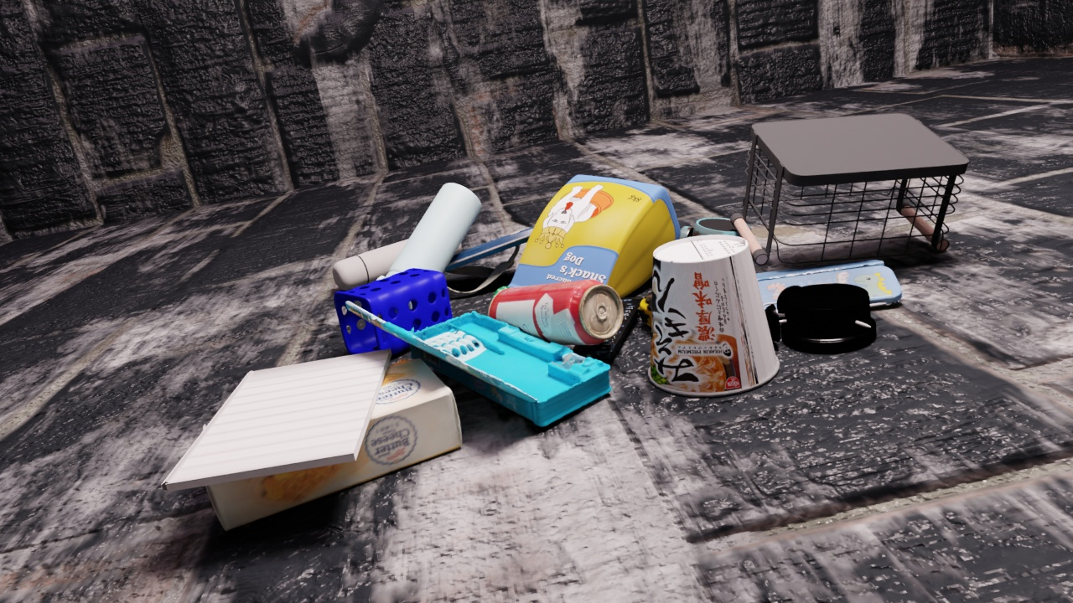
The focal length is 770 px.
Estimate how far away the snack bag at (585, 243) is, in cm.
101.0
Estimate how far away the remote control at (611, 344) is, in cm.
85.9
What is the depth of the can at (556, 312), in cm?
82.7
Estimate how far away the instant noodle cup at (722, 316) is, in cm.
72.1
